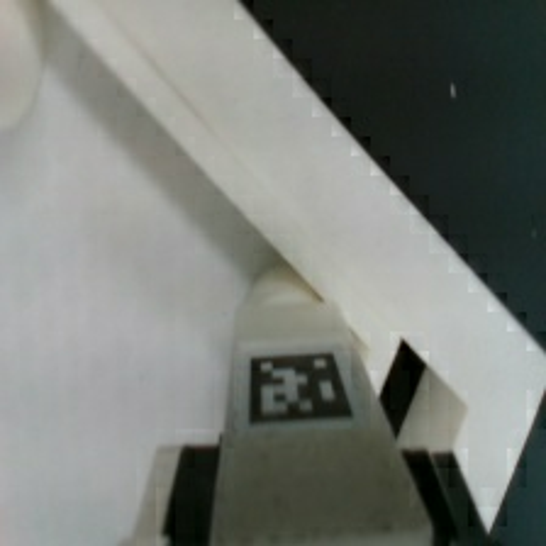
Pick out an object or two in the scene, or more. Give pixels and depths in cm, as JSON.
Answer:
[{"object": "leg", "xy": [298, 388], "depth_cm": 7.5}, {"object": "tray floor", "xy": [110, 318], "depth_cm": 14.0}]

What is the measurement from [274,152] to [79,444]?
0.327 feet

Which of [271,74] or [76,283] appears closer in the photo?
[271,74]

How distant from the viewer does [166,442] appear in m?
0.15

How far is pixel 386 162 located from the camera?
5.40 inches

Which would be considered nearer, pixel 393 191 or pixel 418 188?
pixel 393 191

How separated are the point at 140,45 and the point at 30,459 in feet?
0.34

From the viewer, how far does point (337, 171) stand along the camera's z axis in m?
0.11

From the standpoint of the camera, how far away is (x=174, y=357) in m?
0.14

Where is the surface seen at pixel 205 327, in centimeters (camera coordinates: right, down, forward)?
(-2.6, 1.2, 14.1)

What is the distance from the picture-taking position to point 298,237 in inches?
4.39

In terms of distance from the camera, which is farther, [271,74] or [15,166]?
[15,166]

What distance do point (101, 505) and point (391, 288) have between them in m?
0.12

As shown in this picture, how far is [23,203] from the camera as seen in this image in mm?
135

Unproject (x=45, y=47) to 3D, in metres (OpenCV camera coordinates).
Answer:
(-0.078, -0.042, 0.129)

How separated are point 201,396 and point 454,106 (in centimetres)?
10.8

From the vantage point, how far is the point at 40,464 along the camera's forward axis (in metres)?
0.15

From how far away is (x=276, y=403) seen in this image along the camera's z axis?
7.2 centimetres
